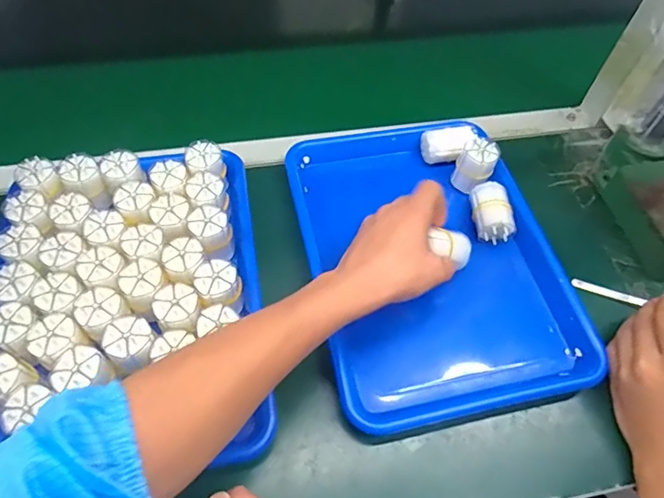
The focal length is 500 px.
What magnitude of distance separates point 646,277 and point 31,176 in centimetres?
65.0

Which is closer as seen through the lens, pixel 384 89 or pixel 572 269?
pixel 572 269

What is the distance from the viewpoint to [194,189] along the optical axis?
0.494 metres

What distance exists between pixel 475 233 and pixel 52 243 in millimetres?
423

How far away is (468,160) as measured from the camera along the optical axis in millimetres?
549

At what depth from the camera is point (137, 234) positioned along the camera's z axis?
1.513 ft

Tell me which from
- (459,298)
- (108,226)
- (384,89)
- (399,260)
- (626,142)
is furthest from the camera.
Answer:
(384,89)

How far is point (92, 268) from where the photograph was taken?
1.455 ft

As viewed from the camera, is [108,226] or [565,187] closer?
[108,226]

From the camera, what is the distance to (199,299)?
1.421ft

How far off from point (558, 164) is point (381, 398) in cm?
38.1

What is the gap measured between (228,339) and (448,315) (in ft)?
0.919

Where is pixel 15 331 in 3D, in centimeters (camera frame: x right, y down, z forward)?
(-26.0, 6.8, 40.7)

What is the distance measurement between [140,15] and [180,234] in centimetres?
81.7

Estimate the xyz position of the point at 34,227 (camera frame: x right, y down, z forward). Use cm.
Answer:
(-28.0, -2.1, 46.3)

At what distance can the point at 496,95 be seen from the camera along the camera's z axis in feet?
2.592

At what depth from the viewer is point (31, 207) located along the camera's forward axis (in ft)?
1.541

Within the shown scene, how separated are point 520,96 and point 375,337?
1.657 ft

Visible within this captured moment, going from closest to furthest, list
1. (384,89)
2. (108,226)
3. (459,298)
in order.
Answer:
(108,226)
(459,298)
(384,89)

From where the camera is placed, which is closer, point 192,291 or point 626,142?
point 192,291

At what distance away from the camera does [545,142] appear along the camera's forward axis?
0.643 metres

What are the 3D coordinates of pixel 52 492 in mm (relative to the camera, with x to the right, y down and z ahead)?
(-142, 123, 256)

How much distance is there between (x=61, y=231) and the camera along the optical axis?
46.3 centimetres
